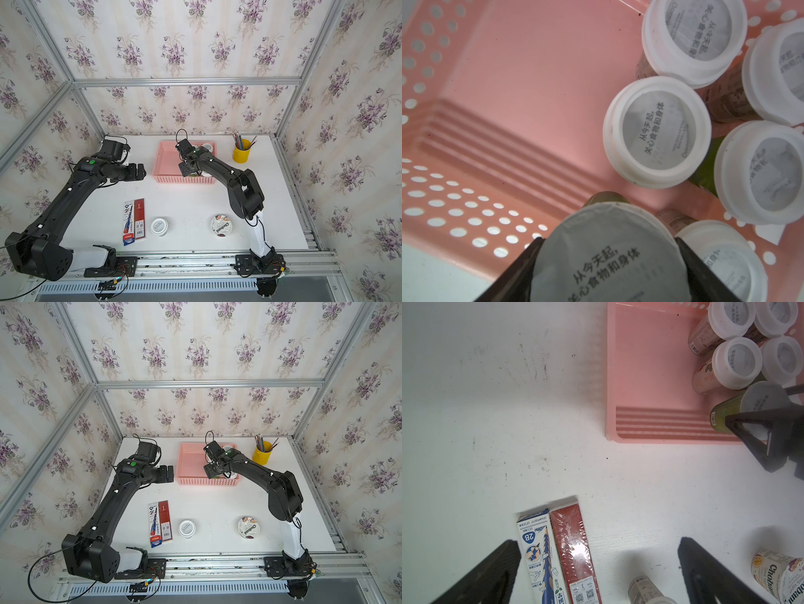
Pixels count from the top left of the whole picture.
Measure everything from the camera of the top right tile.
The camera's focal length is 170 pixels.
Q1. The basket at (518,78): how much farther than the point at (736,279), in cm? Leave out the unit.
A1. 5.9

Q2. Can you see whether the point at (513,174) or the point at (539,239) is farther from the camera?
A2. point at (513,174)

Q3. Give me the depth of the point at (562,144). Answer in cm. Leave out the unit.
A3. 18.2

Q4. How far away does the point at (691,64) sit from the point where this was shot, in cm? Leave out the unit.
A4. 11.0

Q5. What's the range from the camera to the point at (462,139), in cm? Leave out the unit.
A5. 17.4

Q6. The point at (658,56) is how far from the camera, in cm? Leave out the unit.
A6. 11.5

